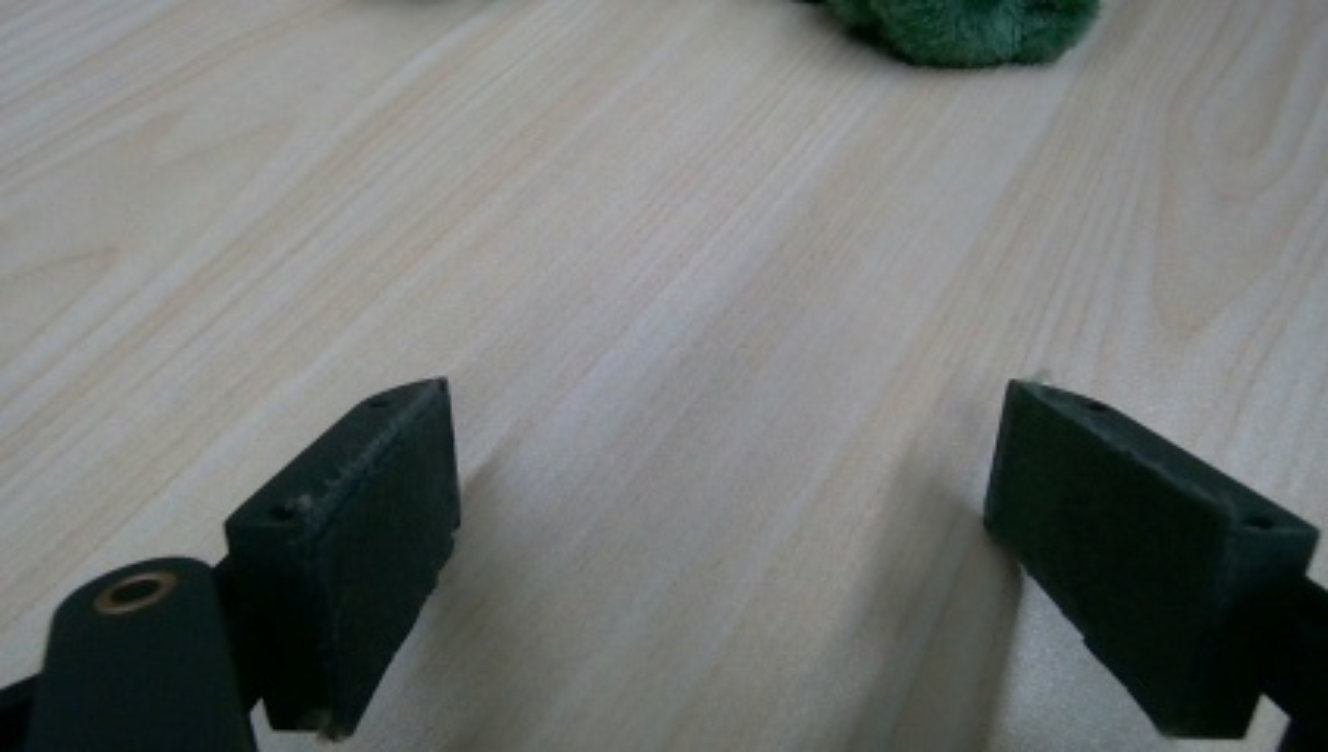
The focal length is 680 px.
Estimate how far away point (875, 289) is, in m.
0.124
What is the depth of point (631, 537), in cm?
10.3
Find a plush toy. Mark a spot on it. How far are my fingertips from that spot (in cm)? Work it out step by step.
Where the fingertips would meet: at (722, 421), depth ≈ 11.4 cm
Plush toy: at (934, 39), depth ≈ 14.6 cm
Forward = object depth − fingertip depth = 14.6 − 11.4 = 3.2 cm
Right of the fingertips ≈ 4.9 cm
Down from the fingertips ≈ -8.0 cm
Straight-line distance = √(forward² + right² + down²) = √(3.2² + 4.9² + (-8.0)²) = 9.9 cm
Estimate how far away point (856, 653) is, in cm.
9.5
